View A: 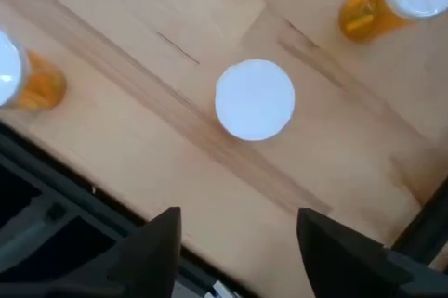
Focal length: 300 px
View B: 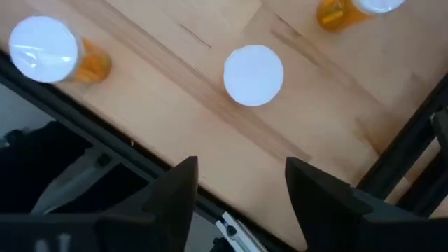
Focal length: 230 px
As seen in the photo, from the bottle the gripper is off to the left.
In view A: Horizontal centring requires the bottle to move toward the left.
